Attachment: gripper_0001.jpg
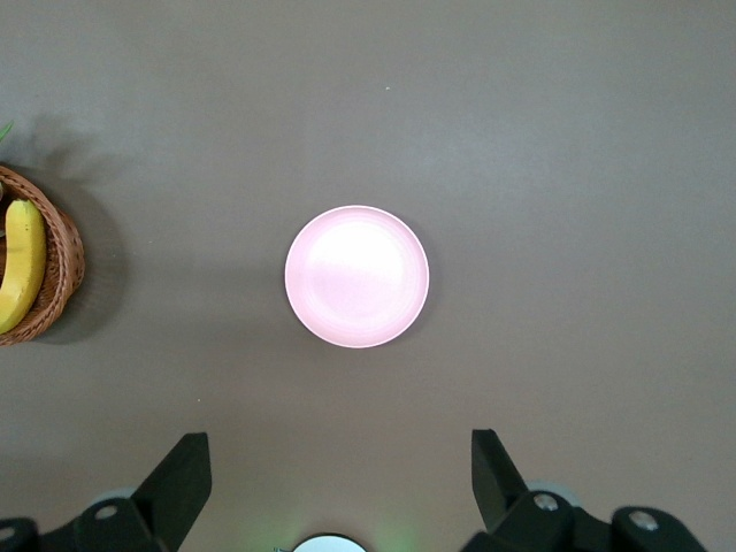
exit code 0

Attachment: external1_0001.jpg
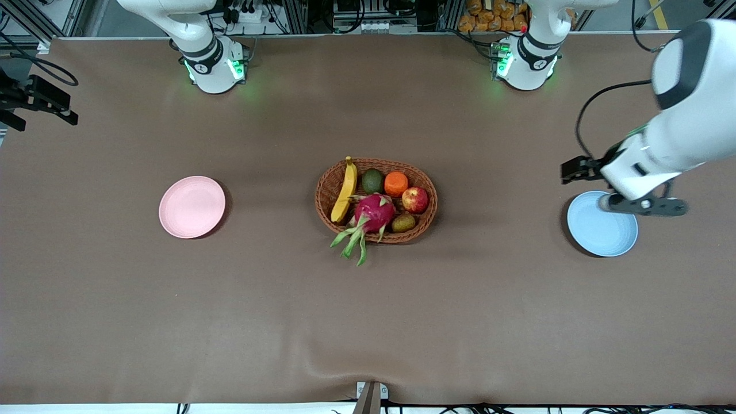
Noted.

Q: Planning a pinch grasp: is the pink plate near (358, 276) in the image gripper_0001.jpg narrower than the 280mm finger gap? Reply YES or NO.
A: YES
